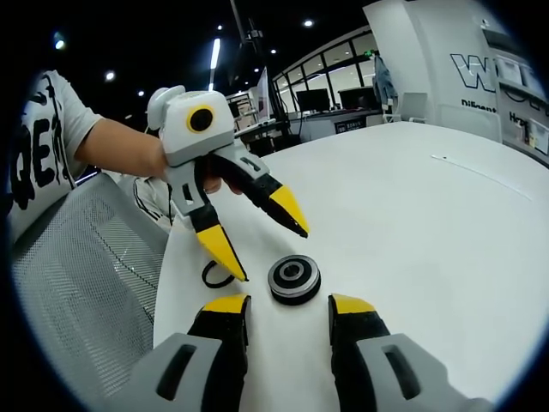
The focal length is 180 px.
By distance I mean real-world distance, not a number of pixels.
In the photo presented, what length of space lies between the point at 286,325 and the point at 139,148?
0.983 ft

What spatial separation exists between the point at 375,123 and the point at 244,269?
2.361 meters

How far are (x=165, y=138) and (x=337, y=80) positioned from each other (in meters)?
4.169

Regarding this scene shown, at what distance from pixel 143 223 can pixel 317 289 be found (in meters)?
0.317

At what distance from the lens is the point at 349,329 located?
64 mm

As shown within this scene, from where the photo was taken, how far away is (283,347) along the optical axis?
10.3 centimetres

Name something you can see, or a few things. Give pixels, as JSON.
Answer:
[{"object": "wall", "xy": [471, 64]}]

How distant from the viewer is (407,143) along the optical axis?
1.382 feet

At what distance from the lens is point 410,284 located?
0.113 m

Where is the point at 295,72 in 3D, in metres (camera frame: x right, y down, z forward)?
(0.328, -3.649, 3.777)

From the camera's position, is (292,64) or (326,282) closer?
(326,282)

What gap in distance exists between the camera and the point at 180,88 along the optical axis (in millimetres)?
139

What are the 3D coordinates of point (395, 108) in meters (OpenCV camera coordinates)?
(1.377, -1.258, 1.662)

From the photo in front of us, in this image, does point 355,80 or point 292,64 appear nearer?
point 355,80

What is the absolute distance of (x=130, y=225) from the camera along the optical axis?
8.97 inches

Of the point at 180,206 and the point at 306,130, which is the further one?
the point at 306,130

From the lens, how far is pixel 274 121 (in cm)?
68.1

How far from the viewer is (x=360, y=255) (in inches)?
6.26
